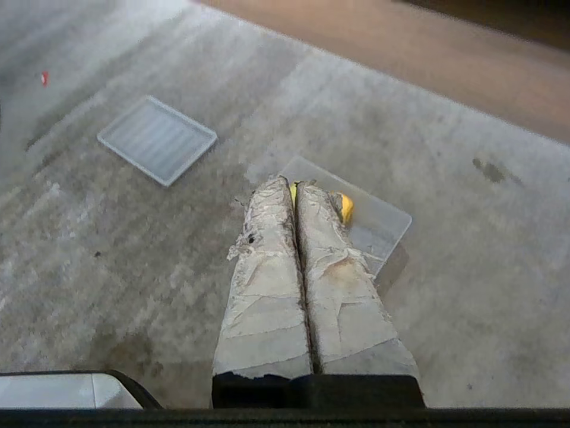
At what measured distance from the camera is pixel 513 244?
0.752 metres

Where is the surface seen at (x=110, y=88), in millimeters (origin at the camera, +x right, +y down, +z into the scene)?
(-492, -354, 1045)

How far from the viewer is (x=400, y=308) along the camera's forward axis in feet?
2.287

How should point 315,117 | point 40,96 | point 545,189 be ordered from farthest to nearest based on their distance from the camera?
point 40,96 > point 315,117 > point 545,189

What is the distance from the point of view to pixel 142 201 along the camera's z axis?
0.843 m

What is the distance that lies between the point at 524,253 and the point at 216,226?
599 millimetres

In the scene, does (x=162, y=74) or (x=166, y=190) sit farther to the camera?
(x=162, y=74)

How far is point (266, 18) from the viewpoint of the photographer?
1.169m

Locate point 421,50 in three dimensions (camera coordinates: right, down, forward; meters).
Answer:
(0.364, -0.437, 1.048)

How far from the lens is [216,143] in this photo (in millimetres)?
918

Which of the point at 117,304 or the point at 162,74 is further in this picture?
the point at 162,74

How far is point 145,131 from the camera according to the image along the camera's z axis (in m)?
0.950

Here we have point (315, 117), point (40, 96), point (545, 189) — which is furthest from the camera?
point (40, 96)

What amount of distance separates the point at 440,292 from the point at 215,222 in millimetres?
456

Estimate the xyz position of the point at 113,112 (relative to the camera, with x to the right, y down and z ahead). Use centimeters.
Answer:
(-46.2, -27.4, 99.6)

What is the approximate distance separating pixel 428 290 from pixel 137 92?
0.880 metres

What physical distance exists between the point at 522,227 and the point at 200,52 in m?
0.928

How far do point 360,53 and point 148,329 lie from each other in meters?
0.876

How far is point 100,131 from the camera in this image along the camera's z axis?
37.88 inches

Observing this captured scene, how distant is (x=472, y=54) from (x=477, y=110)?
0.651 feet

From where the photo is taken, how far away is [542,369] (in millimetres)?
643

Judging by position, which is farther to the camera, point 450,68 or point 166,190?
point 450,68

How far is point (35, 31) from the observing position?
122.2cm
